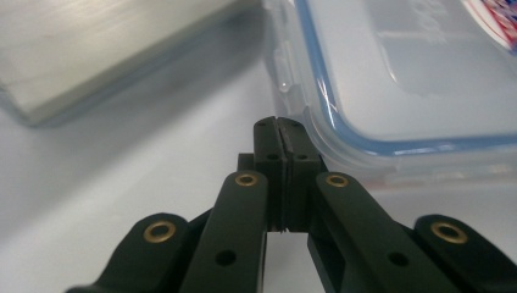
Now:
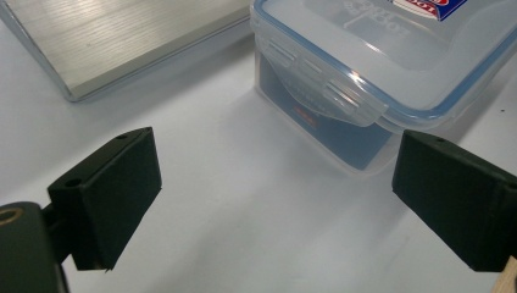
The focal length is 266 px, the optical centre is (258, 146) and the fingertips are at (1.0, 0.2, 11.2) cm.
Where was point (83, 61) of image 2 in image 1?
[42, 65]
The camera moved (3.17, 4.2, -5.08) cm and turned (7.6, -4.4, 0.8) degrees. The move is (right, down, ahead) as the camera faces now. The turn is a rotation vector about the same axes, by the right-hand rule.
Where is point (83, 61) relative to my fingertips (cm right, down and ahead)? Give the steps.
In image 1: (42, 65)
Lens distortion: small
With the camera's turn undone = (42, 65) rotated by (-7.6, 4.4, -0.8) degrees = (79, 108)
Shift in y = 108 - 61 = 47 px
Pixels from centre = 108 - 146 = -38 px
Depth = (focal length * move down - pixels from centre * move ahead) / shift = (266 * 4.2 - (-38) * (-5.08)) / 47 = (1117.2 - 193.04) / 47 = 924.16 / 47 = 19.7 cm
Right of the camera: about -13.1 cm
Down from the camera: about -6.4 cm
From the fingertips = (right, down, depth) - fingertips = (-13.1, -6.4, 19.7) - (1.0, 0.2, 11.2) = (-14.1, -6.6, 8.5) cm
Between the fingers? no
